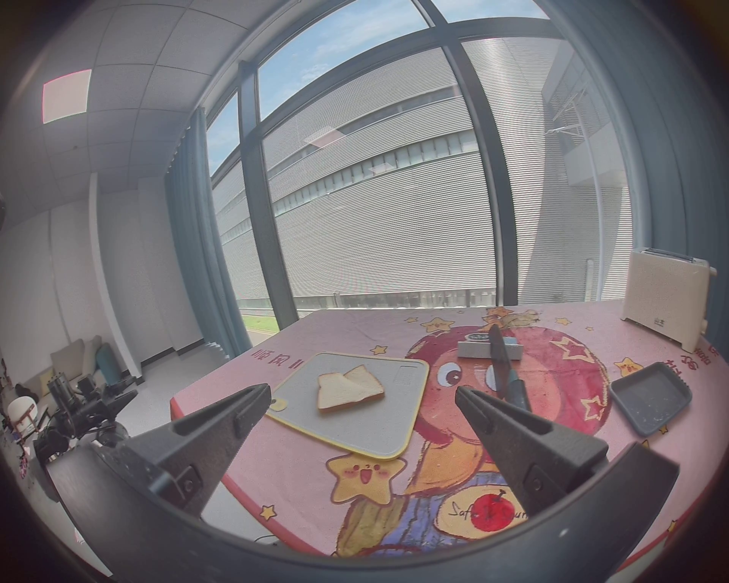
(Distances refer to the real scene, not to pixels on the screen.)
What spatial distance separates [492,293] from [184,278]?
3.291 metres

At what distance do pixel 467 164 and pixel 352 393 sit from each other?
0.978 meters

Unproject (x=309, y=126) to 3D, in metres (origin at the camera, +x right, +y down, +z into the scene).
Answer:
(-0.339, -1.013, 0.987)

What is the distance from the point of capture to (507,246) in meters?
0.651

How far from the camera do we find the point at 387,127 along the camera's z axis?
817 millimetres

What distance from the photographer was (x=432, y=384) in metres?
0.288

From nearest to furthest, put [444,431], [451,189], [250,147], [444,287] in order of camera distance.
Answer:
[444,431]
[451,189]
[444,287]
[250,147]

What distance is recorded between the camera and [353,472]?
17.3 cm

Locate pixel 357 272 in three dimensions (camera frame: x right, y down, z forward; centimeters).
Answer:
(-4.4, -10.2, 118.1)

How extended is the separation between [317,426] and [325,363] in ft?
0.561

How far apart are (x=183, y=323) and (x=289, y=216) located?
8.525ft

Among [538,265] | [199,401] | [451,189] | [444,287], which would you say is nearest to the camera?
[199,401]

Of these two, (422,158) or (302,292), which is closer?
(422,158)

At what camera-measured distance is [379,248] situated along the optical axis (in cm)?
106.3

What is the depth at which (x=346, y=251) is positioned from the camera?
3.831 ft

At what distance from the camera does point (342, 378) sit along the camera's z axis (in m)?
0.318

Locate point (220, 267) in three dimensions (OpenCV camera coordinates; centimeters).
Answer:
(-125.1, -19.3, 148.9)

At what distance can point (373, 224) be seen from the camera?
1034mm

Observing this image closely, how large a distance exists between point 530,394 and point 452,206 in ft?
2.751

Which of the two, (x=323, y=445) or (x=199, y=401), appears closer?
(x=323, y=445)

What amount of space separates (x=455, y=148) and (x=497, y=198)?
330 mm

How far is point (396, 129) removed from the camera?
80.7cm

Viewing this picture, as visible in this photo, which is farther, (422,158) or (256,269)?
(256,269)
